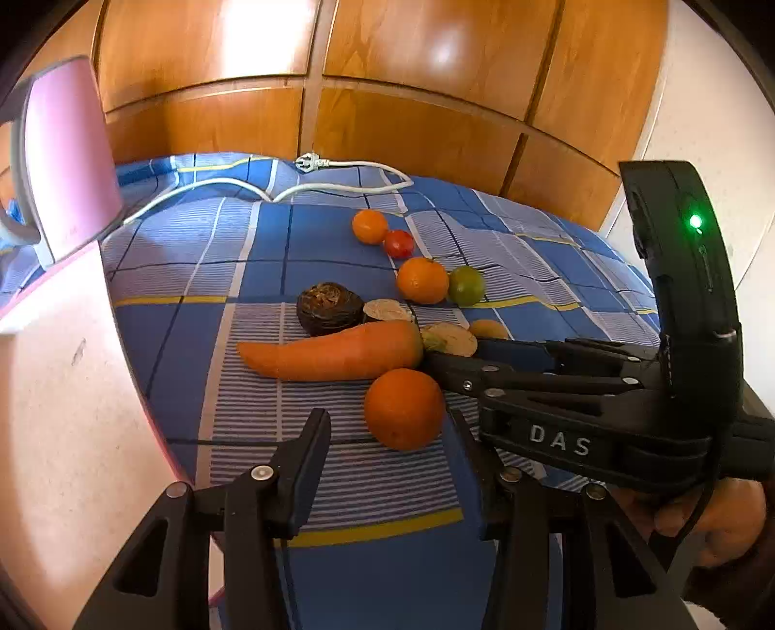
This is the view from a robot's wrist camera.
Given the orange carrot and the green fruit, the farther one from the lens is the green fruit.
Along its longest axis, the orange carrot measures 9.1 cm.
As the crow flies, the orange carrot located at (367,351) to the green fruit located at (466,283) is 12.2 cm.
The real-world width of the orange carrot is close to 2.3 cm.
